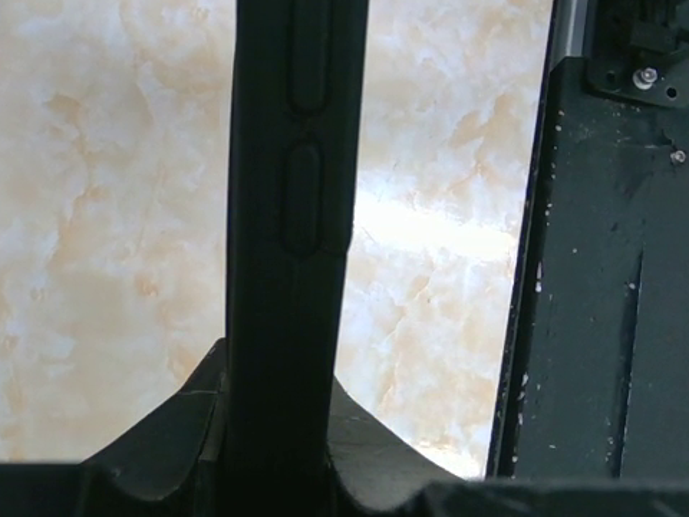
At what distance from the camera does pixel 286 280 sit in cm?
6.4

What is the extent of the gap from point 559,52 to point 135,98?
26.7 cm

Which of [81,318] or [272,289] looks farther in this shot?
[81,318]

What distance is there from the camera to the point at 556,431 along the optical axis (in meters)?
0.37

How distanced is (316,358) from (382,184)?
312 mm

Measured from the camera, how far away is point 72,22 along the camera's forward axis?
13.66 inches

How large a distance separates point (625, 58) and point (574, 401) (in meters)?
0.21

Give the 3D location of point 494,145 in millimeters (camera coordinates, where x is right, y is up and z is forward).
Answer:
(90, 68, 395)

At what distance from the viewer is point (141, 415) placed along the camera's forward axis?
318 millimetres

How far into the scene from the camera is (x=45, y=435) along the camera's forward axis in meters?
0.30

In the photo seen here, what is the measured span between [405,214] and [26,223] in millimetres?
215

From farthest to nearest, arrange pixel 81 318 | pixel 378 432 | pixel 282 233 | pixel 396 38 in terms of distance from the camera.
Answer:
pixel 396 38, pixel 81 318, pixel 378 432, pixel 282 233

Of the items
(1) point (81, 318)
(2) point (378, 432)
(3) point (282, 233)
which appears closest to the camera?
(3) point (282, 233)

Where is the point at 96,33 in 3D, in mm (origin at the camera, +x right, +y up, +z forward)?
(-145, 131, 349)

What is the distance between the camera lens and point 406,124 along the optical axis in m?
0.38

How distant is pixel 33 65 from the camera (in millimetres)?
337

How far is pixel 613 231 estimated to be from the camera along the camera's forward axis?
1.305 feet

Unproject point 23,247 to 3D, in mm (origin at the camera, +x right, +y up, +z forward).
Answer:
(-175, 6, 319)

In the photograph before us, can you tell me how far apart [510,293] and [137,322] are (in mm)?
216

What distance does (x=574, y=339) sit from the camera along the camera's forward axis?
0.38 m

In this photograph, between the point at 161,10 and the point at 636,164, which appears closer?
the point at 161,10

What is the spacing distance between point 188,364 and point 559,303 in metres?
0.22

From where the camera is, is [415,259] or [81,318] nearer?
[81,318]
